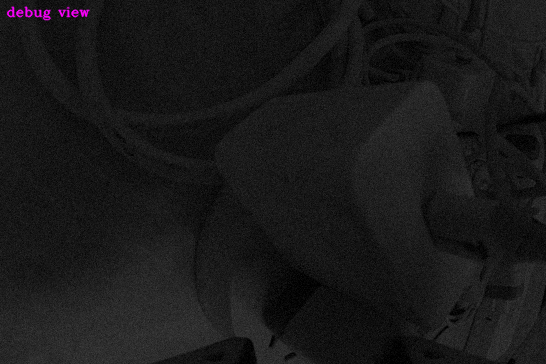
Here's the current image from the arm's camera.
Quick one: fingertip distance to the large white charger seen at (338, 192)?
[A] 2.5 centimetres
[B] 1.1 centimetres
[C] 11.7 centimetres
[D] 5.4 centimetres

D

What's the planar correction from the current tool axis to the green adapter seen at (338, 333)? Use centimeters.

0.4 centimetres right / 0.3 centimetres up

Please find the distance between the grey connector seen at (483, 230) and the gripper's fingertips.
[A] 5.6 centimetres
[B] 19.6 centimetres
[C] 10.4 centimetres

A

